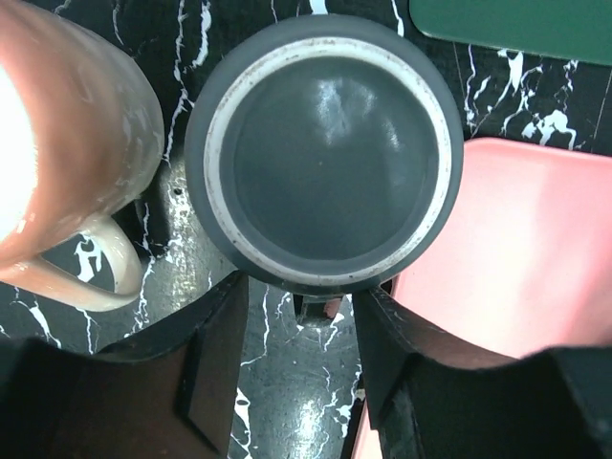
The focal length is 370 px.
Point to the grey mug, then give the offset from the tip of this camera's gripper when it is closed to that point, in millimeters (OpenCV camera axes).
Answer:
[325, 163], offset (7, -40, -40)

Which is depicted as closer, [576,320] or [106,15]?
[106,15]

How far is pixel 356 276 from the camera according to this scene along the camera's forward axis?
0.119 m

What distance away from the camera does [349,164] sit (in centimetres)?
11.0

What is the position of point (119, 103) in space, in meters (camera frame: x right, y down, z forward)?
(-0.065, -0.044, 0.127)

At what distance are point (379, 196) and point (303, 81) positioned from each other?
1.56 inches

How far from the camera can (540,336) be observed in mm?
231

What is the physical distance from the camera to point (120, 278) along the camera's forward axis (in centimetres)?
17.9

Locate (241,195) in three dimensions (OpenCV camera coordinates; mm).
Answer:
(-19, -11, 109)

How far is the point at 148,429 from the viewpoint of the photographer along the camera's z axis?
0.058 metres

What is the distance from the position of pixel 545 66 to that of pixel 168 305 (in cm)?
23.4

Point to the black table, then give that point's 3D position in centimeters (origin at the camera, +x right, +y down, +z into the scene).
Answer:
(287, 411), at (-1.3, 11.4, 23.7)

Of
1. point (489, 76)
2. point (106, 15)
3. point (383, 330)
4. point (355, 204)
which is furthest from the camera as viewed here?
point (489, 76)

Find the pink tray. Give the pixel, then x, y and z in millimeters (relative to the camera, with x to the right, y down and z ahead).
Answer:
(516, 249), at (120, 9, 211)

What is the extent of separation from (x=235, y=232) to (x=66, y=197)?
0.165ft

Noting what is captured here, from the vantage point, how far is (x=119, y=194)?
0.473 feet

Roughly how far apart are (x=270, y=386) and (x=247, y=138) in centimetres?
17.5

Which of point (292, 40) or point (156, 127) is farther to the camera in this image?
point (156, 127)

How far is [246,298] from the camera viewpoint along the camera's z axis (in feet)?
0.444

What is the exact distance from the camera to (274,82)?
100mm
